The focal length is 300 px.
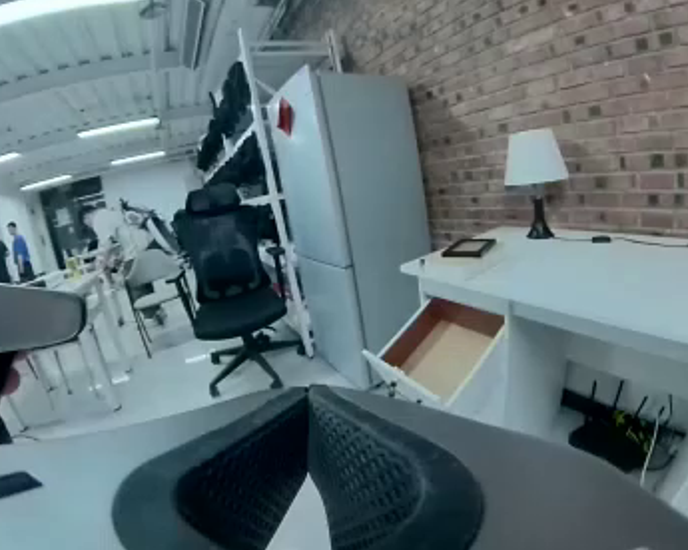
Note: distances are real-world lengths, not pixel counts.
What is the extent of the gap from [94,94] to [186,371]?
383.1cm

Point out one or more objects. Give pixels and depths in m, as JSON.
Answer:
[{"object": "drawer", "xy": [451, 345], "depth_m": 0.949}]

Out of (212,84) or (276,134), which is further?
(212,84)

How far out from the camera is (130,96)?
3210 mm

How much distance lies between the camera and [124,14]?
1654 millimetres

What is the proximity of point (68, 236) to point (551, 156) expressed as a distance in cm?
567.9

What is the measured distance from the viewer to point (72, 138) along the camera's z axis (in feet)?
10.899

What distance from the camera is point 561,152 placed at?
92.6 centimetres

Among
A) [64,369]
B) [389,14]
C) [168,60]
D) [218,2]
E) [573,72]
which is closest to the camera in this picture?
[573,72]

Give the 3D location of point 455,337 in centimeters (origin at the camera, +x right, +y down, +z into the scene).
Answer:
(36.1, 20.7, 96.5)

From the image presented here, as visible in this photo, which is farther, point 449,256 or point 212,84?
point 212,84

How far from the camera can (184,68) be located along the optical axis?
2.738 meters

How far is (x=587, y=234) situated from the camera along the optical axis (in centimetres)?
91.2

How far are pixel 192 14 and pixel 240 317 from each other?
2371mm

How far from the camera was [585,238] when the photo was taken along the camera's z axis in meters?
0.882

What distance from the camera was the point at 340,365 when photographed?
65.30 inches

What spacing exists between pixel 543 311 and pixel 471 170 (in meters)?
0.857

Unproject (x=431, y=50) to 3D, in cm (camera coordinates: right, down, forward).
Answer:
(43.7, -103.8, 117.9)
